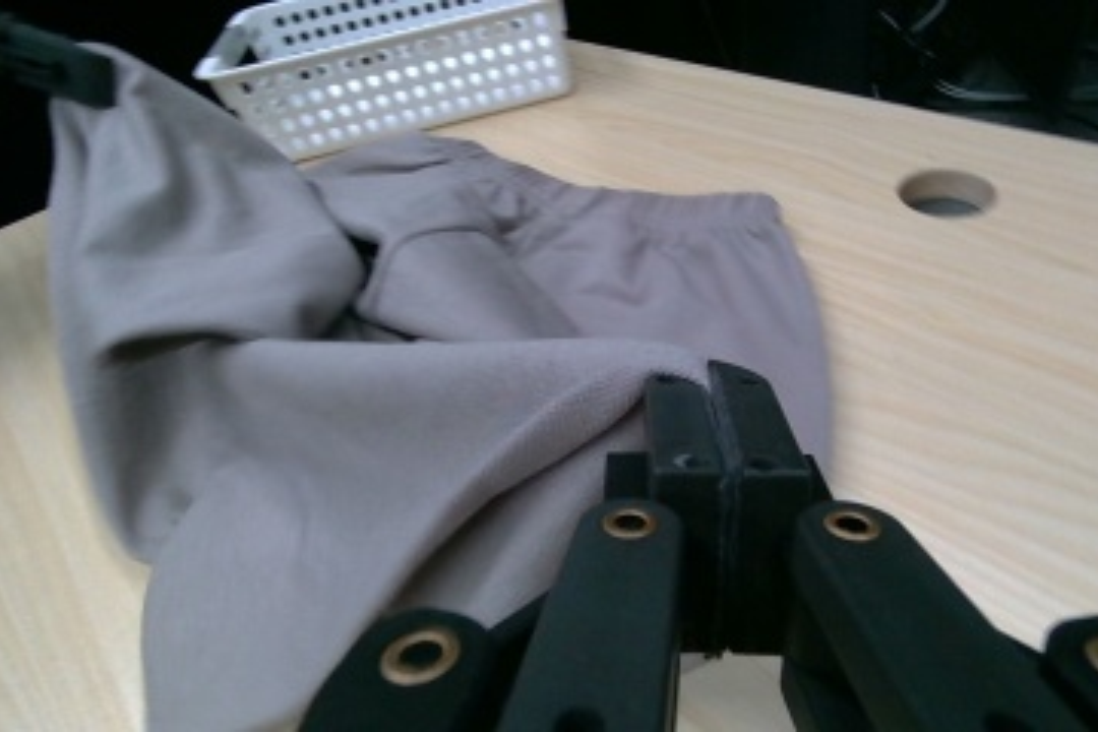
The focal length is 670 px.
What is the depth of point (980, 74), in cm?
183.5
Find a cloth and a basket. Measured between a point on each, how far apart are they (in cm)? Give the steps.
Cloth: pixel (495, 297), depth ≈ 27.8 cm
Basket: pixel (340, 71), depth ≈ 46.6 cm
Gap in the image plane ≈ 23.4 cm
Depth gap = 46.6 − 27.8 = 18.8 cm
Distance = √(gap in the image plane² + depth gap²) = √(23.4² + 18.8²) = 30.0 cm
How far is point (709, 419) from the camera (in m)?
0.088
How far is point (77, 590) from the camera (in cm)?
25.3
